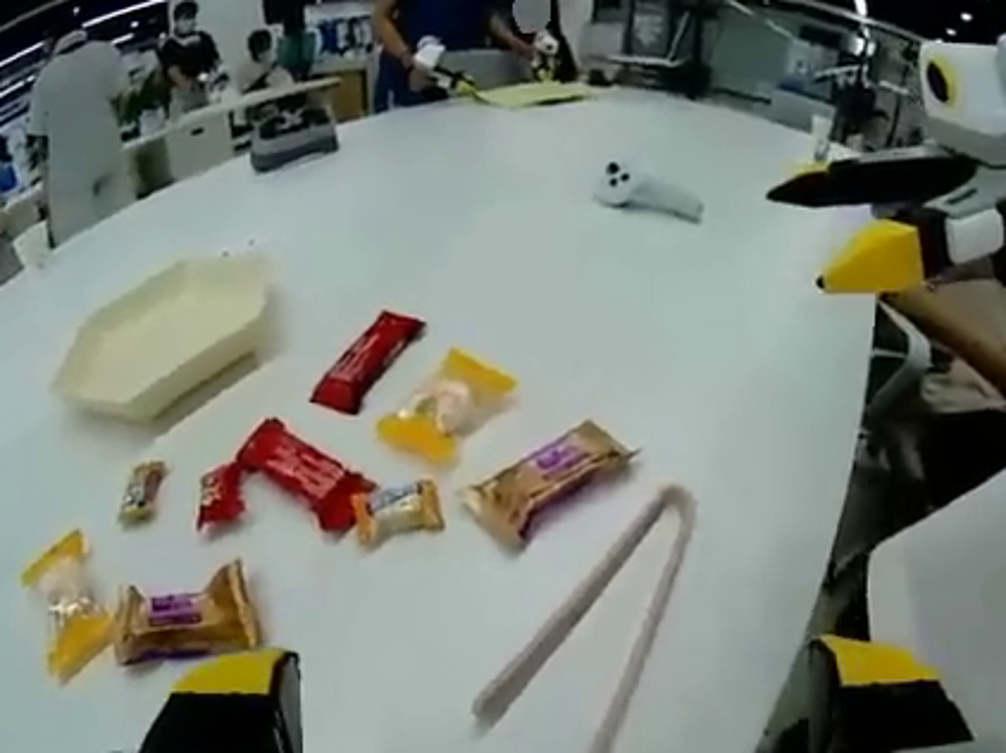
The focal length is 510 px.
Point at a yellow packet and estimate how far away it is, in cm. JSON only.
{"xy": [466, 391], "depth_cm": 27.6}
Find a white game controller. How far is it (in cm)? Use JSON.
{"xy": [623, 187], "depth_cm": 54.2}
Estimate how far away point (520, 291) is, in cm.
39.6
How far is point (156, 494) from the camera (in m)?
0.229
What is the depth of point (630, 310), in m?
0.382
